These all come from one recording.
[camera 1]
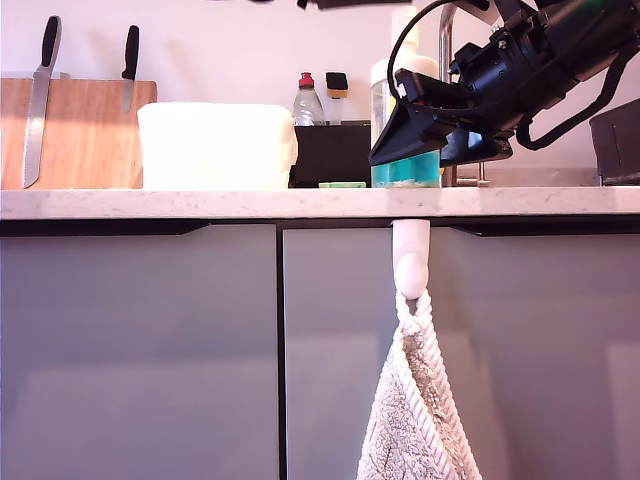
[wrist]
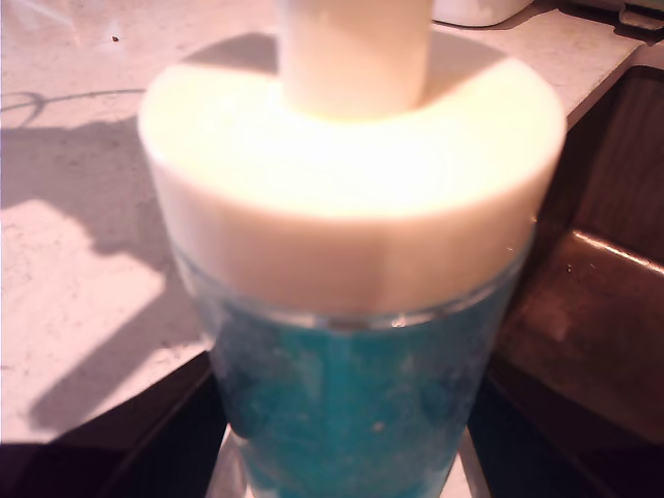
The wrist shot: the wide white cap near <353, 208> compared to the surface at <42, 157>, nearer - The wide white cap near <353, 208>
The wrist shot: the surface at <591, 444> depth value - 3.0 in
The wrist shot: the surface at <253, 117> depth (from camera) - 2.4 in
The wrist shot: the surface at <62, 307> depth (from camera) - 7.3 in
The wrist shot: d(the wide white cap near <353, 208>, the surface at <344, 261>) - 0.3 in
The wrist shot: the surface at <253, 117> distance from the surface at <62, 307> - 6.3 in
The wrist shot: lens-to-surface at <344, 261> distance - 2.2 in
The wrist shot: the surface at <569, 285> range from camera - 19.0 in
